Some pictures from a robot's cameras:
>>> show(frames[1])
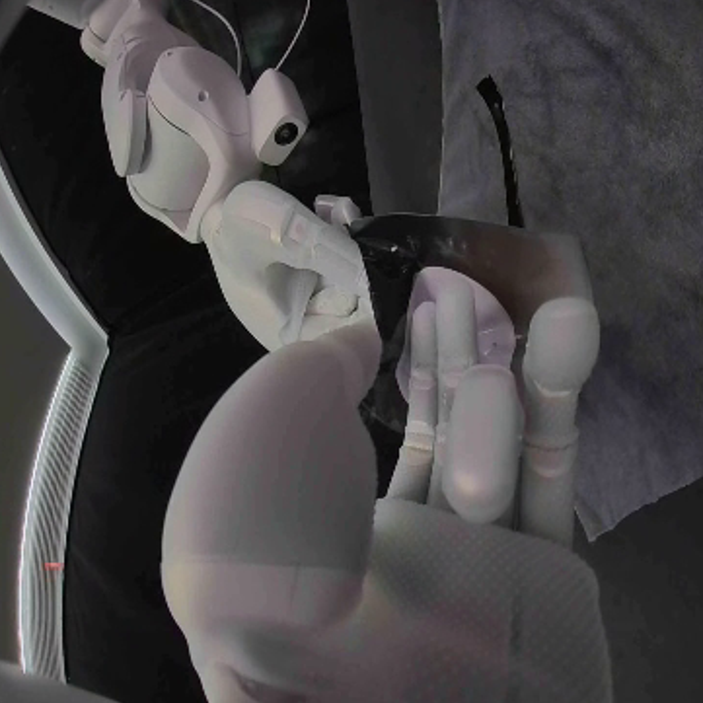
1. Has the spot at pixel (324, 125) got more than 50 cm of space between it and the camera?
Yes
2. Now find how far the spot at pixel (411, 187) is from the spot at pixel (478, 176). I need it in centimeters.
19.6
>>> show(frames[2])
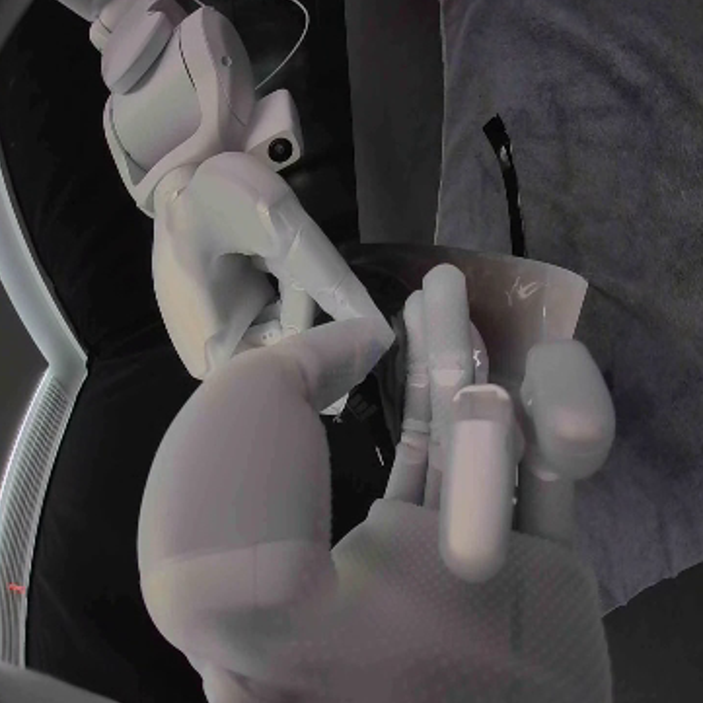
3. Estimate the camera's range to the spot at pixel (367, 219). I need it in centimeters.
58.7
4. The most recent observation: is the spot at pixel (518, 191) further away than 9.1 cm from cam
Yes
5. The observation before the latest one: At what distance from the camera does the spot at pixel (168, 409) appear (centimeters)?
90.9
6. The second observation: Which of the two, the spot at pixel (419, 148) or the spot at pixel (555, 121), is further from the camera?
spot at pixel (419, 148)
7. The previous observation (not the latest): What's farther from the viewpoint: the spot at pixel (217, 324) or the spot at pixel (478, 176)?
spot at pixel (217, 324)
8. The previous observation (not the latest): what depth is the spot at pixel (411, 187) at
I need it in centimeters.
38.2
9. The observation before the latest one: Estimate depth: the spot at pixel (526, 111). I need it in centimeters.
12.4
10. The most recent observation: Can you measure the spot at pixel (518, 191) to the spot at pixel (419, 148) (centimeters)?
16.8
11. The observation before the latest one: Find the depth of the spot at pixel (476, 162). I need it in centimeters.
20.0
